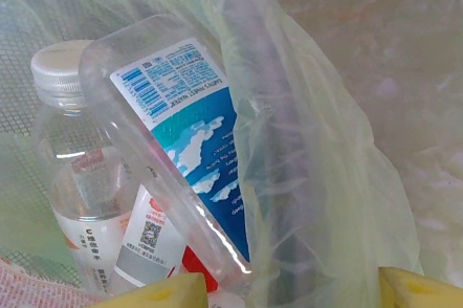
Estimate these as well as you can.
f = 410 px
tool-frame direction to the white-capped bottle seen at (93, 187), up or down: down
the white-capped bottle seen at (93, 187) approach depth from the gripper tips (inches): 4.9
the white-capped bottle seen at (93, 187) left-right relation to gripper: left
